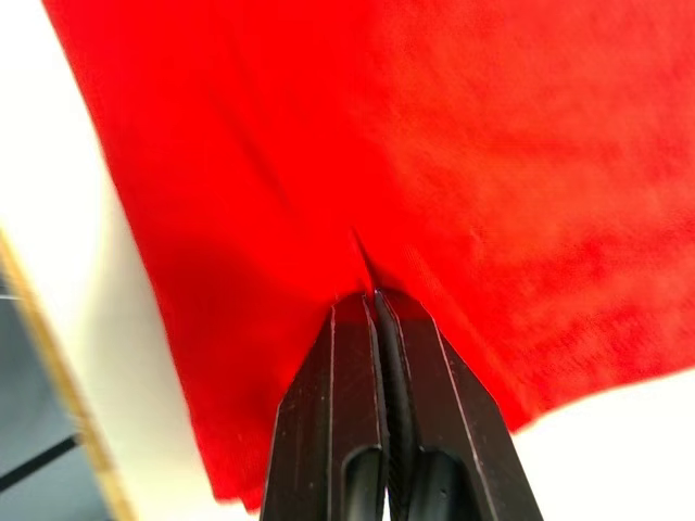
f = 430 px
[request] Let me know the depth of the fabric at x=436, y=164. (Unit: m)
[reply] 0.095 meters.
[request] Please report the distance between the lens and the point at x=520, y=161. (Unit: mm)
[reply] 100 millimeters.
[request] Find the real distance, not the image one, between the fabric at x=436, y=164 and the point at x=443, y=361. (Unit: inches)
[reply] 1.8 inches.
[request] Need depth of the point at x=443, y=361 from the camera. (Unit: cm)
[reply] 6.7 centimeters.
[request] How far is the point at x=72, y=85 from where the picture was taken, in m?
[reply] 0.094 meters.
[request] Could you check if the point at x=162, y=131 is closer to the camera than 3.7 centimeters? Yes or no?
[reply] No.
